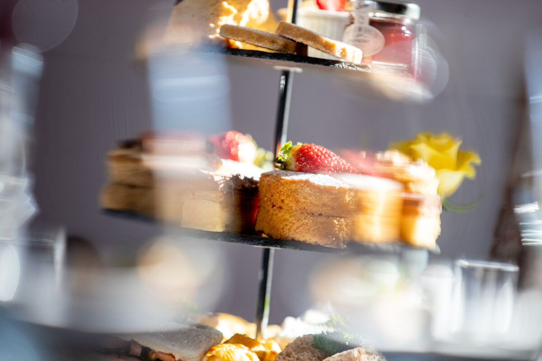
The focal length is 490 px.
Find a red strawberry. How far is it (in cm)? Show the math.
Pixel: (310, 159)
Edge pixels: (279, 155), (355, 170)
Span in the image = sqrt((355 - 279)**2 + (170 - 155)**2) = 77 px
True span ~ 5.1 cm
Depth = focal length * true span / span in the image = 490 * 5.1 / 77 = 32.5 cm
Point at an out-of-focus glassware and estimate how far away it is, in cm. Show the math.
Pixel: (484, 299)
Edge pixels: (478, 341), (489, 262)
Span in the image = sqrt((489 - 478)**2 + (341 - 262)**2) = 80 px
True span ~ 6.7 cm
Depth = focal length * true span / span in the image = 490 * 6.7 / 80 = 41.0 cm
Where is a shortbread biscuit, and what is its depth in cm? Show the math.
Pixel: (319, 41)
Edge pixels: (277, 25), (360, 57)
Span in the image = sqrt((360 - 277)**2 + (57 - 25)**2) = 89 px
True span ~ 5.5 cm
Depth = focal length * true span / span in the image = 490 * 5.5 / 89 = 30.3 cm
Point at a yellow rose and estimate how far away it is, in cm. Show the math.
Pixel: (441, 159)
Edge pixels: (392, 143), (474, 176)
Span in the image = sqrt((474 - 392)**2 + (176 - 143)**2) = 88 px
True span ~ 6.2 cm
Depth = focal length * true span / span in the image = 490 * 6.2 / 88 = 34.5 cm
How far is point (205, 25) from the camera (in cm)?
32.6
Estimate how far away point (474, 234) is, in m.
0.535
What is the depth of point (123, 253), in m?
0.543
